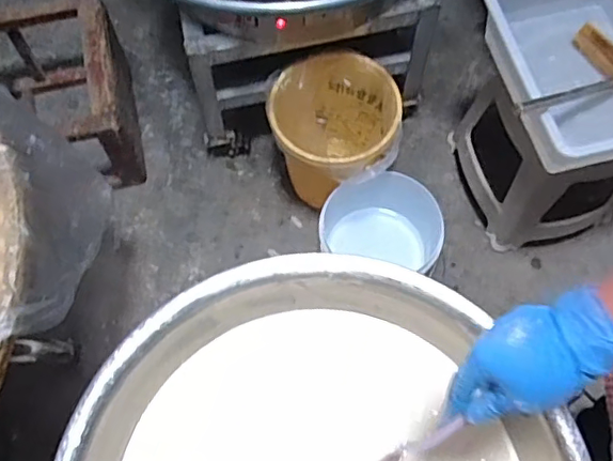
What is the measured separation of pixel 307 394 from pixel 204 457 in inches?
5.67

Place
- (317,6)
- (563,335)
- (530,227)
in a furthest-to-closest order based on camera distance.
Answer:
(530,227)
(317,6)
(563,335)

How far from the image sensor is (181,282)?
125.4 cm

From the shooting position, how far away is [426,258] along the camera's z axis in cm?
112.1

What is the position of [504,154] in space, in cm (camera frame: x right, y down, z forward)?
(40.7, -15.5, 123.4)

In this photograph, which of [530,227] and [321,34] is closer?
[321,34]

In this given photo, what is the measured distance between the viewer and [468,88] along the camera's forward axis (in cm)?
145.8

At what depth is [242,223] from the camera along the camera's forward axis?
1312mm

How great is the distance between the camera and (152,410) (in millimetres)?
692

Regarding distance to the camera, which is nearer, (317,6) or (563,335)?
(563,335)

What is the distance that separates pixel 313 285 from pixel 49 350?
0.64 meters

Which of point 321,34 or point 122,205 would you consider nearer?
point 321,34

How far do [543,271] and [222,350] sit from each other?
0.81 meters

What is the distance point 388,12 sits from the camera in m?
1.10

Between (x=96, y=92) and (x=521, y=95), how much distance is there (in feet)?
2.62

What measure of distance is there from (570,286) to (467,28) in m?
0.72

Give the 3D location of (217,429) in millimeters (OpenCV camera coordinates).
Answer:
(-106, 237, 698)

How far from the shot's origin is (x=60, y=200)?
2.899 ft

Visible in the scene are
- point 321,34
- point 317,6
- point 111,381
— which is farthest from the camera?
point 321,34

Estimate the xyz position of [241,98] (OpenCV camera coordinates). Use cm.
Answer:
(-13.1, -26.5, 120.6)

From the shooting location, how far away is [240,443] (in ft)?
2.29

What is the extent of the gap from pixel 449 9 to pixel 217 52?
733 mm

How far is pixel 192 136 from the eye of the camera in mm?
1421
